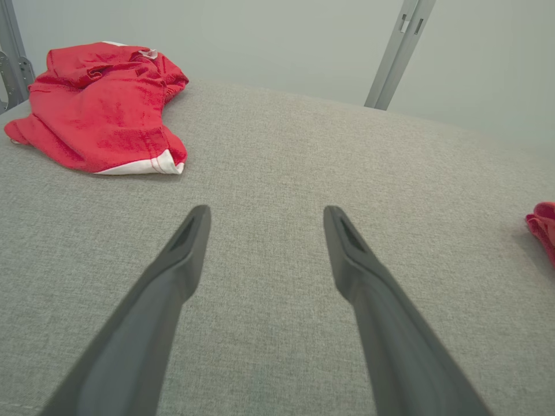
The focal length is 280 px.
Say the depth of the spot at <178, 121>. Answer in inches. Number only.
11.6
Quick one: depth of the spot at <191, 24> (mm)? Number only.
591
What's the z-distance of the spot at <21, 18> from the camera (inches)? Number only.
22.9
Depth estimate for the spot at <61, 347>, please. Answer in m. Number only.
0.140
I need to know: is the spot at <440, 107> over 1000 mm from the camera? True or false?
false
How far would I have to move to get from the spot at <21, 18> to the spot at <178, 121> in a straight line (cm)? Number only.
67.4
